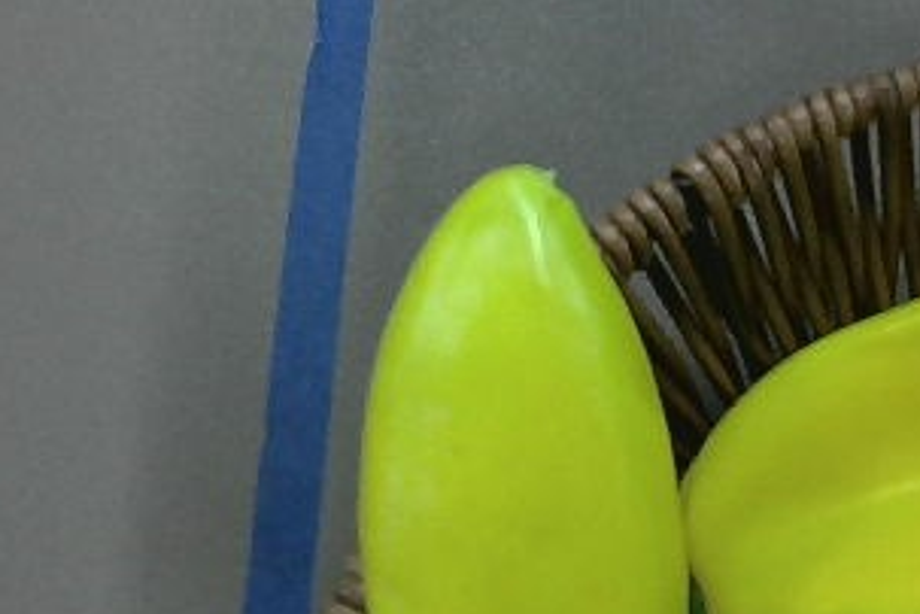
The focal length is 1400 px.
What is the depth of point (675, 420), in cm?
20.4
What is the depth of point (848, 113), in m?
0.196
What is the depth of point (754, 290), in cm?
20.1
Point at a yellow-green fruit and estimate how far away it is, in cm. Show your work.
Pixel: (520, 481)
Endpoints: (362, 542), (679, 511)
Size in pixels = √((679 - 362)² + (542 - 511)²) = 319 px
Real size ≈ 3.5 cm
Depth = focal length × real size / size in pixels = 1400 × 3.5 / 319 = 15.4 cm
